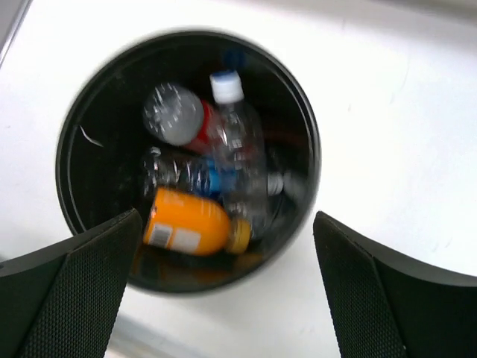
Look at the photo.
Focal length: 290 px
I'm about to grab the short orange bottle. How wide is it? Use a full sentence. To fit around the short orange bottle, the fingers should spread 65 millimeters.
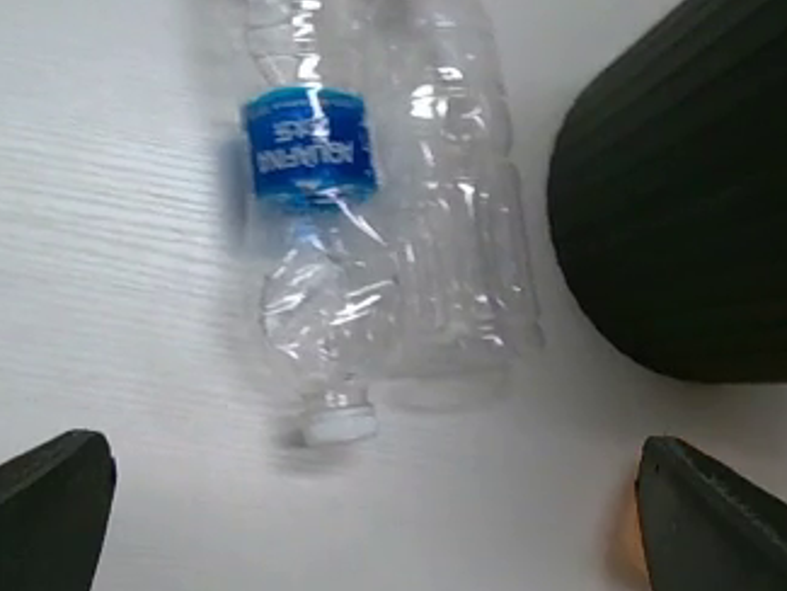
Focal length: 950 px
I'm about to grab the blue label. How wide is it? Use a full sentence. To fit around the blue label, the fingers should spread 49 millimeters.
